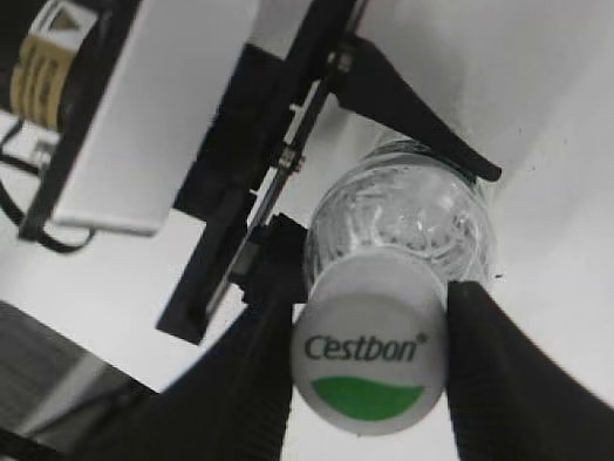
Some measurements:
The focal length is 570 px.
1. What's the fingertip-to-target distance if the target is the white cap located at (369, 357) (mm)? Return JSON.
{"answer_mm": 21}
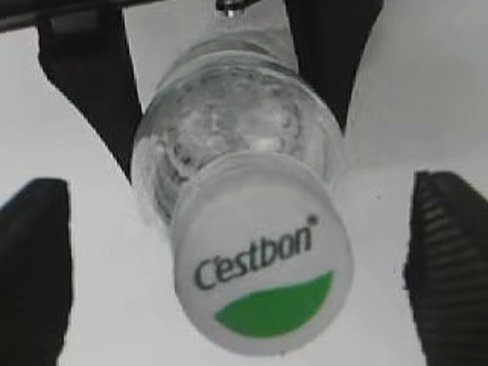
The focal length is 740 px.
2. What's the fingertip-to-target distance if the target is the white cap located at (260, 271) (mm)? Return JSON.
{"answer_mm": 7}
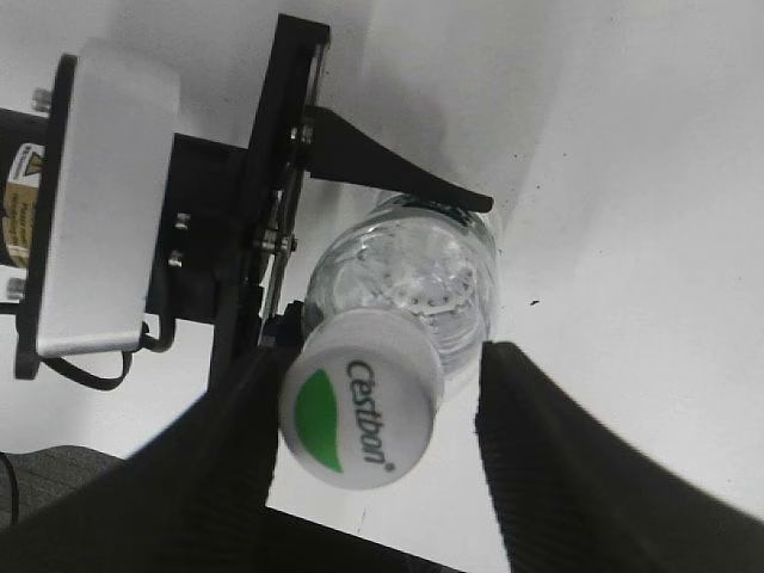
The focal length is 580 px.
3. What's the fingertip-to-target distance if the target is the cap located at (356, 412) (mm)? Return JSON.
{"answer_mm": 18}
